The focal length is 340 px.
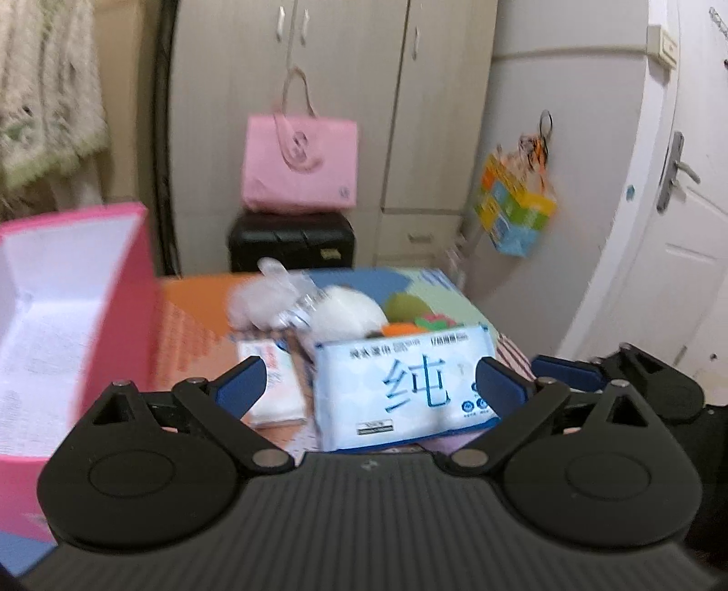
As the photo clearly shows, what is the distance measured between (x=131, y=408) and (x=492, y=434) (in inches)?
3.63

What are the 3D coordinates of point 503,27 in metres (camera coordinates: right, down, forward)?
(0.495, -0.929, 0.907)

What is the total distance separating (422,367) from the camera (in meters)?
0.221

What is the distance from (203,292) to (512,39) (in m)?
1.222

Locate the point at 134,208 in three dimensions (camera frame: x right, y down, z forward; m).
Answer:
(-0.232, -0.073, 0.275)

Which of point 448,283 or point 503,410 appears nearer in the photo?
point 503,410

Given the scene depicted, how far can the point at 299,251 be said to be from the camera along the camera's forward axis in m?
0.882

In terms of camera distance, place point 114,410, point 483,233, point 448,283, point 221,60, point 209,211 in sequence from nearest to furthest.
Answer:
point 114,410
point 448,283
point 221,60
point 209,211
point 483,233

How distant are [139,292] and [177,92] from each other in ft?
2.716

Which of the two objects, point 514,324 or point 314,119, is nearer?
point 314,119

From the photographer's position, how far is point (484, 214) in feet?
3.180

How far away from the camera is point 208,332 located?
0.992 feet

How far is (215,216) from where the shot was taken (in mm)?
976

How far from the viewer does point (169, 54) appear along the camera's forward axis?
740 mm

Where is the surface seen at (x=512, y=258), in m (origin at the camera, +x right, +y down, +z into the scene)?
(0.451, -0.071, 0.996)

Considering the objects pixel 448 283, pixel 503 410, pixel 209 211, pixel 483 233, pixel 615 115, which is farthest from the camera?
pixel 483 233

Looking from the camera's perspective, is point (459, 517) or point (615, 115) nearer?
point (459, 517)

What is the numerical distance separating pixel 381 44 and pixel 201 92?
553mm

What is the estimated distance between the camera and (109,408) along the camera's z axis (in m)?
0.072

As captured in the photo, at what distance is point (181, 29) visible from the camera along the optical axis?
2.137ft

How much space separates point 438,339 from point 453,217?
1.102 metres

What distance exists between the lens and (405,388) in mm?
212

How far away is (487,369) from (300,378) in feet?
0.621
